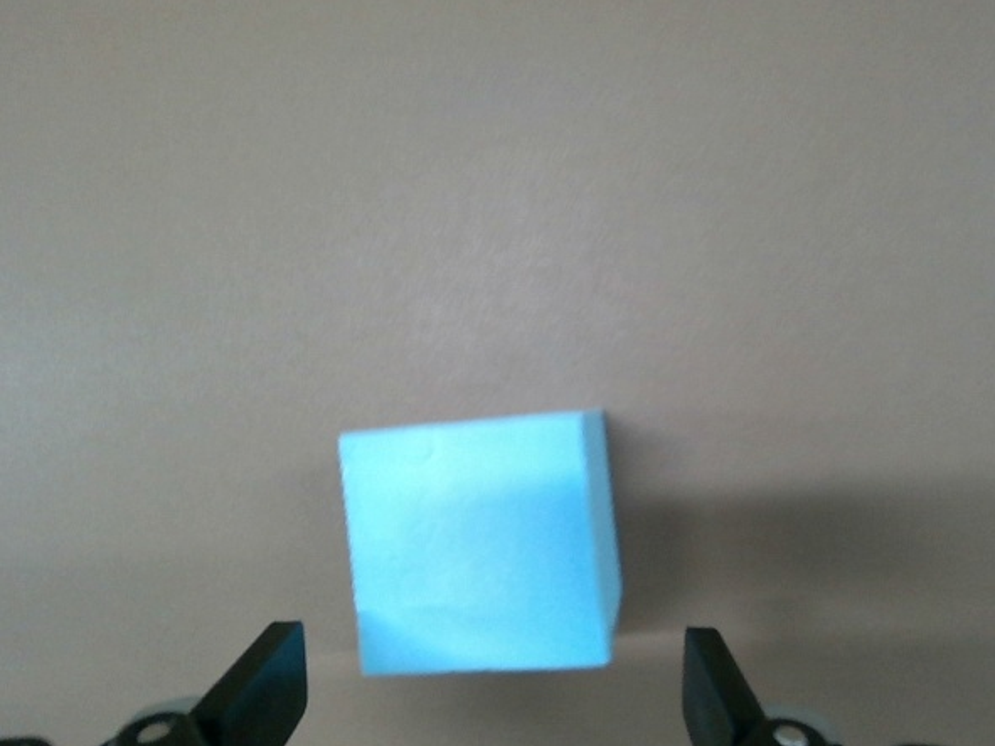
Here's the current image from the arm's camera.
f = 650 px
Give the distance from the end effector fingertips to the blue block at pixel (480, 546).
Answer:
approximately 3.1 centimeters
